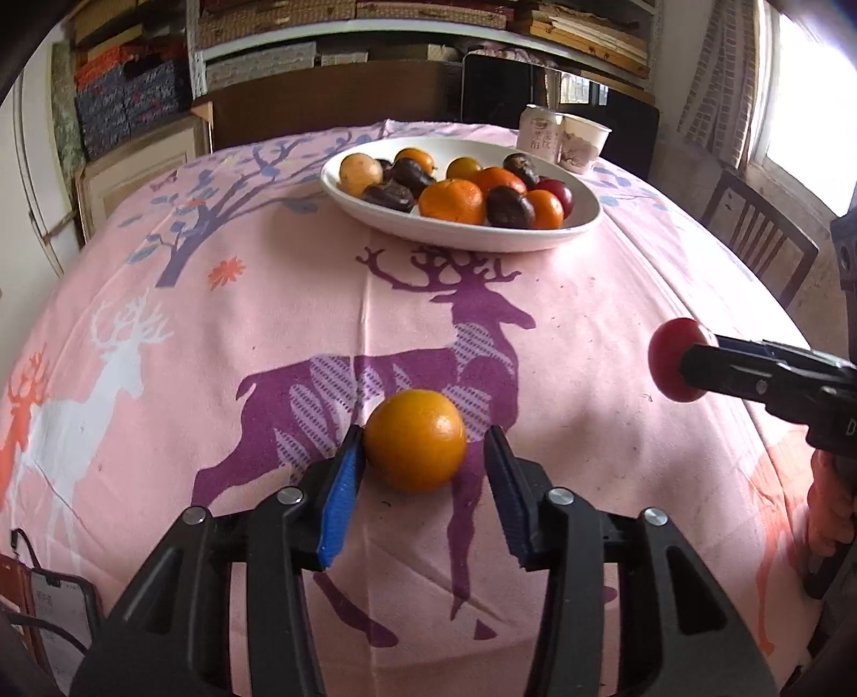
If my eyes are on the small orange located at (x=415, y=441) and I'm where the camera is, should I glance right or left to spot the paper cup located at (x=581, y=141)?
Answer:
right
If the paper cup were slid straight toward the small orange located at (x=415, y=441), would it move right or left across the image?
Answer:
left
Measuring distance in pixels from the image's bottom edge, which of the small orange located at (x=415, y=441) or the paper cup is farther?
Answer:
the paper cup
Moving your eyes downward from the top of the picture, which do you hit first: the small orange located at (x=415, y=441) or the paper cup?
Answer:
the paper cup
